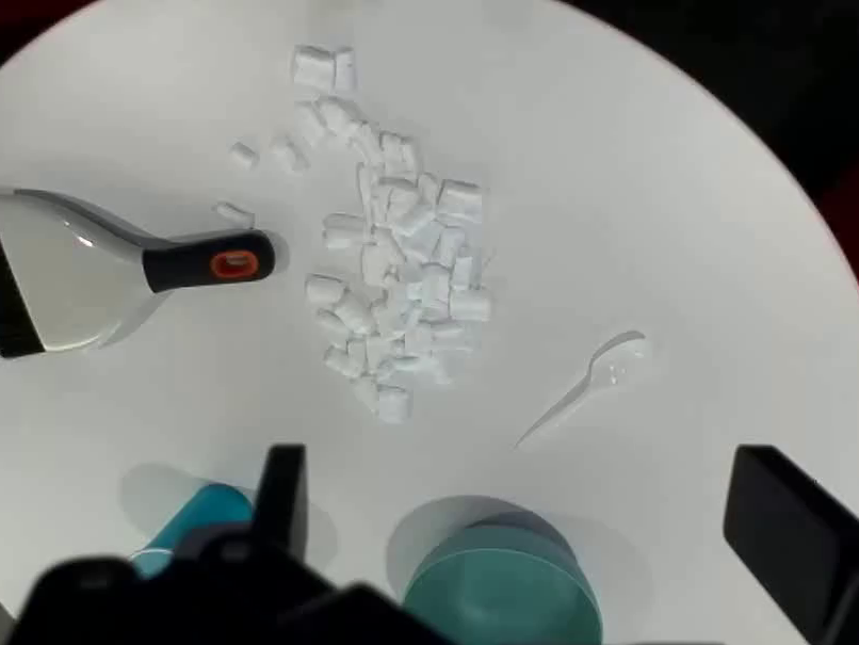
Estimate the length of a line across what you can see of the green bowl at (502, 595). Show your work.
Real size ≈ 16.5 cm
Edge pixels: (405, 595), (587, 582)
Apparent size = sqrt((587 - 405)^2 + (595 - 582)^2) = 182 px
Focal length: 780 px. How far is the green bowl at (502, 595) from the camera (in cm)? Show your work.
Distance = focal length * real size / apparent size = 780 * 16.5 / 182 = 70.7 cm
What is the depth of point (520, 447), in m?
0.654
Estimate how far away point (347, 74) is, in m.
0.537
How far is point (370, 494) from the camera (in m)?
0.712
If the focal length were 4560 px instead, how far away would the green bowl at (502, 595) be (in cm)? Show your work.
Distance = focal length * real size / apparent size = 4560 * 16.5 / 182 = 413.4 cm
